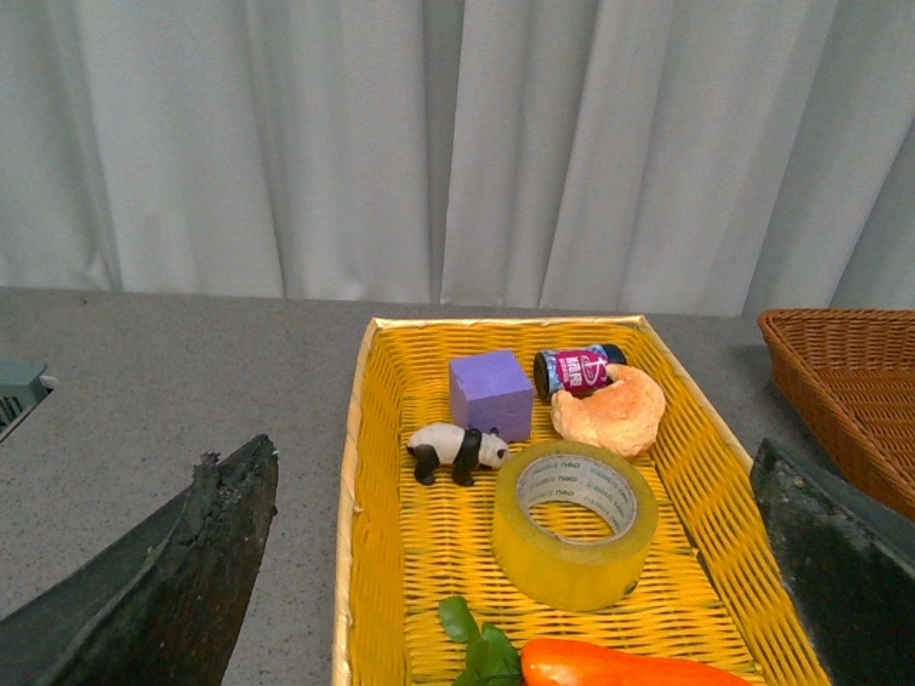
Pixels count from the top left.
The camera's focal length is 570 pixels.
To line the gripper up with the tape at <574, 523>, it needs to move 8 cm to the right.
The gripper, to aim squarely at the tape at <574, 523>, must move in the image down.
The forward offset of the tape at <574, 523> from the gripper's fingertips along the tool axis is 23 cm.
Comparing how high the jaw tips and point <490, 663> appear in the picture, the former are higher.
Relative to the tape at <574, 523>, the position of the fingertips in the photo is higher.
